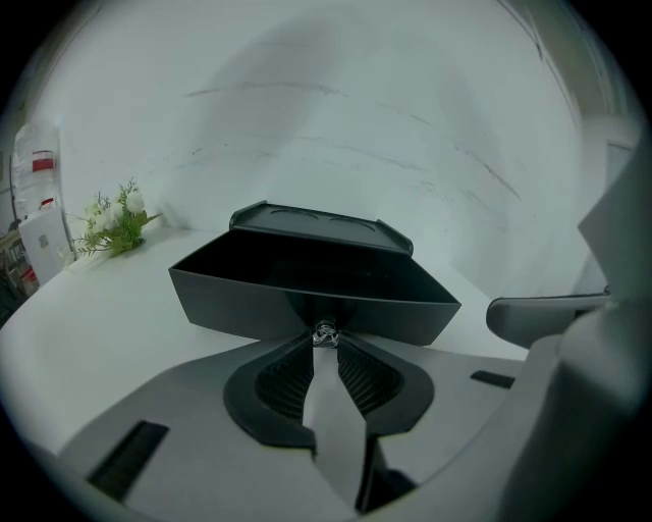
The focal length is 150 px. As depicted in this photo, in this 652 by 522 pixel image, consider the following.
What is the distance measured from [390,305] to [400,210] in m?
0.287

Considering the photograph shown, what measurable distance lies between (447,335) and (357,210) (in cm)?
29.2

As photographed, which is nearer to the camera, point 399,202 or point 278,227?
point 278,227

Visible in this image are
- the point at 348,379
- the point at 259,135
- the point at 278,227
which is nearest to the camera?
the point at 348,379

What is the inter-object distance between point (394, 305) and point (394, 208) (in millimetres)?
279

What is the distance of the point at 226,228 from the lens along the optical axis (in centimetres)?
31.7

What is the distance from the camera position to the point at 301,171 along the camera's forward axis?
279mm

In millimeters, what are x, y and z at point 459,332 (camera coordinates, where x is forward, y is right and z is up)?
(199, 232, -129)

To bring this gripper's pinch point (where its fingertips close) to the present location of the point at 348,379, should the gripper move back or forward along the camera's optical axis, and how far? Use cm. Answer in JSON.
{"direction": "back", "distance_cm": 2.4}

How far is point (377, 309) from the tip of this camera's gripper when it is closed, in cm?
3.6

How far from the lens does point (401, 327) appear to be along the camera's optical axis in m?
0.119

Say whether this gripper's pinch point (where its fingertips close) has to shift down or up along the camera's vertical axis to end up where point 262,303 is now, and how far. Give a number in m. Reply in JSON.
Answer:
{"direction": "up", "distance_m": 0.019}

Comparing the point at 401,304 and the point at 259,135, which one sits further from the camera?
the point at 259,135

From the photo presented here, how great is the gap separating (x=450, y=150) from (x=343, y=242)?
0.370 m

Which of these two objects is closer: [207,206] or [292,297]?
[292,297]

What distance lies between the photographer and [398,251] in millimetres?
196

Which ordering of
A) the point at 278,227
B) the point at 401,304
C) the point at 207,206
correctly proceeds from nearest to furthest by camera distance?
the point at 401,304
the point at 278,227
the point at 207,206

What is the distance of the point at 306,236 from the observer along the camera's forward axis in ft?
0.635

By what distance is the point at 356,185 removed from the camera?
297mm

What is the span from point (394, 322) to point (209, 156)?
421mm

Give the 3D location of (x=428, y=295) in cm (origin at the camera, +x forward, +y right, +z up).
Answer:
(14.4, 11.0, -4.0)

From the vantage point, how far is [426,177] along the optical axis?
0.963 ft

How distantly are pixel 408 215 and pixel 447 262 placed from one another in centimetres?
22.9

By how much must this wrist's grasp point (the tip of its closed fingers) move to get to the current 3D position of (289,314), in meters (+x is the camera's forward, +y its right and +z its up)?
(0.003, -0.035, 0.010)

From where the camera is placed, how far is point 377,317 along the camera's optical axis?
11.6cm

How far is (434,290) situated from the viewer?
0.140 m

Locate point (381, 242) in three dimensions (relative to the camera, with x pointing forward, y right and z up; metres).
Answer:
(0.214, 0.081, 0.023)
